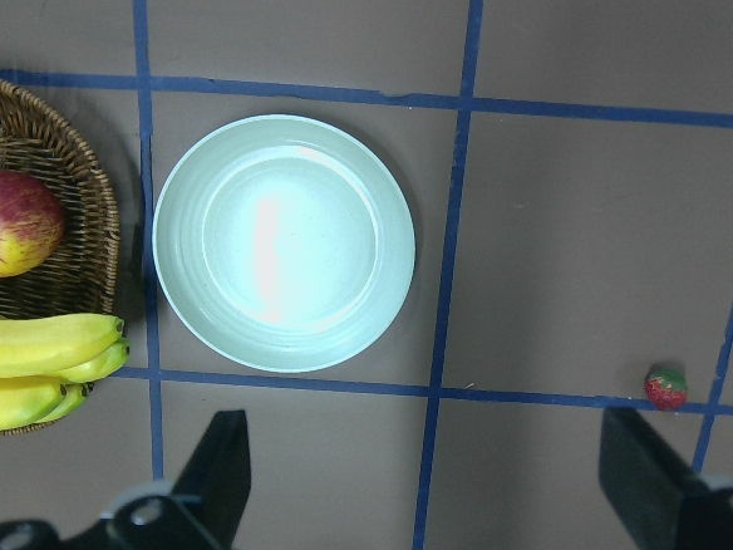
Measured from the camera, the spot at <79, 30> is 17 inches away.
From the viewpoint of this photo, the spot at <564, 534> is 21 inches away.
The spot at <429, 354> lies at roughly 19 inches from the camera.
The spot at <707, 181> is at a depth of 17 inches.
